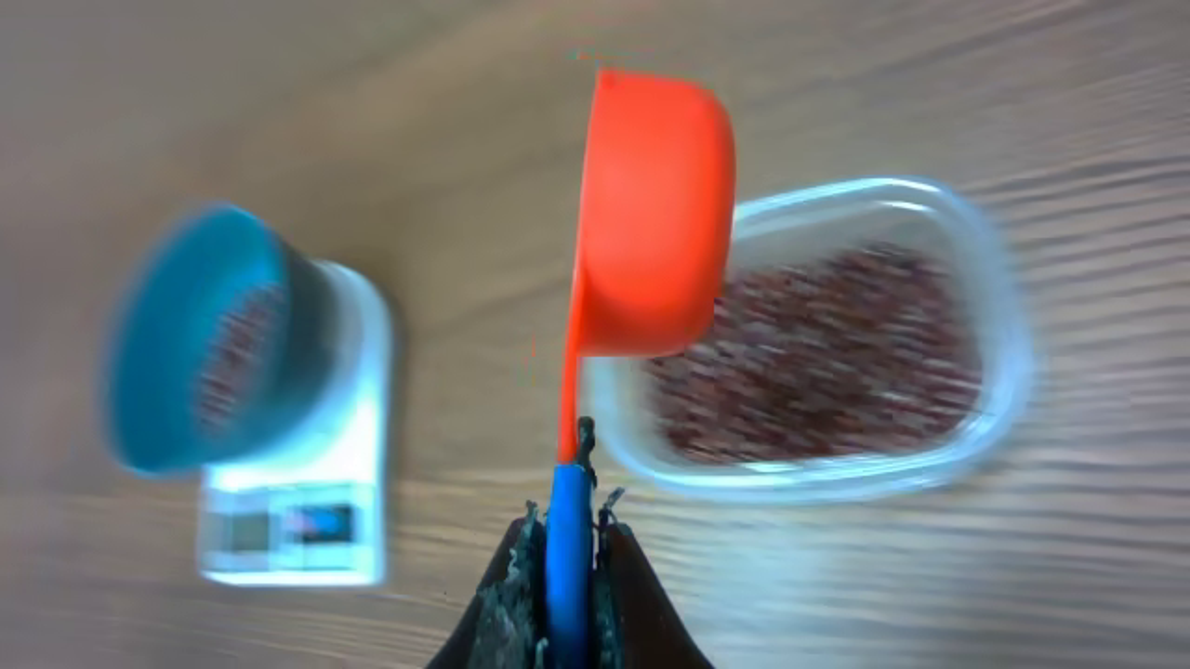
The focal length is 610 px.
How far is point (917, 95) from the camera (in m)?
0.31
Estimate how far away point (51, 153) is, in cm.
67.7
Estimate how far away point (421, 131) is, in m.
0.48
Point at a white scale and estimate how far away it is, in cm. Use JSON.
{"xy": [290, 513], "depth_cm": 39.9}
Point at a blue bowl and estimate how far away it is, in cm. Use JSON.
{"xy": [225, 261], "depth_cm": 42.2}
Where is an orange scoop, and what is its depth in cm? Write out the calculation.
Position in the image: (659, 168)
Opposite edges: (575, 265), (719, 280)
Span in pixels = sqrt((719 - 575)**2 + (280 - 265)**2) = 145 px
Actual span ~ 2.9 cm
Depth = focal length * actual span / span in pixels = 610 * 2.9 / 145 = 12.2 cm
